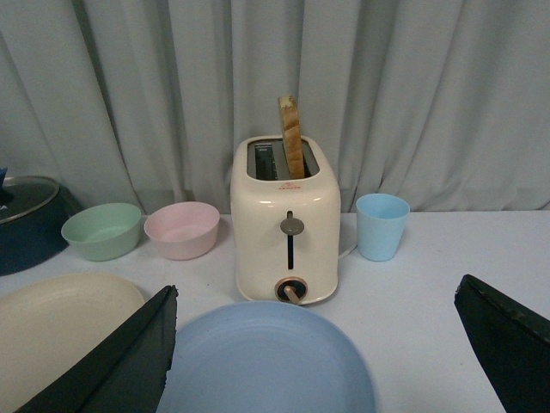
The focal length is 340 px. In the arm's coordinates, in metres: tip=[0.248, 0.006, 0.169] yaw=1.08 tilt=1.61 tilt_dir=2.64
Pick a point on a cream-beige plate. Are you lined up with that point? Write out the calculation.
Cream-beige plate: pixel (60, 323)
Going straight down, the gripper lands: below the image
Gap right in the image ≈ -0.279 m
Gap up in the image ≈ 0.226 m
Image right, in the arm's axes = (cos(yaw), sin(yaw)) = (cos(1.08), sin(1.08)) = (0.471, 0.882)
Image up, in the arm's axes = (-sin(yaw), cos(yaw)) = (-0.882, 0.471)
Move = gap right × image right + gap up × image up = -0.279 × (0.471, 0.882) + 0.226 × (-0.882, 0.471) = (-0.331, -0.140) m
Goal = tip + move = (0.248, 0.006) + (-0.331, -0.140) = (-0.083, -0.134) m
Distance to move = √((-0.331)² + (-0.140)²) = 0.359 m
Lined up (within 0.02 m)? 0.359 ≥ 0.02, so no
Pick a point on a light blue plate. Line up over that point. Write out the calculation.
Light blue plate: pixel (267, 362)
Going straight down, the gripper lands: below the image
Gap right in the image ≈ -0.023 m
Gap up in the image ≈ 0.167 m
Image right, in the arm's axes = (cos(yaw), sin(yaw)) = (cos(1.08), sin(1.08)) = (0.471, 0.882)
Image up, in the arm's axes = (-sin(yaw), cos(yaw)) = (-0.882, 0.471)
Move = gap right × image right + gap up × image up = -0.023 × (0.471, 0.882) + 0.167 × (-0.882, 0.471) = (-0.158, 0.058) m
Goal = tip + move = (0.248, 0.006) + (-0.158, 0.058) = (0.090, 0.064) m
Distance to move = √((-0.158)² + 0.058²) = 0.168 m
Already lined up (within 0.02 m)? 0.168 ≥ 0.02, so no
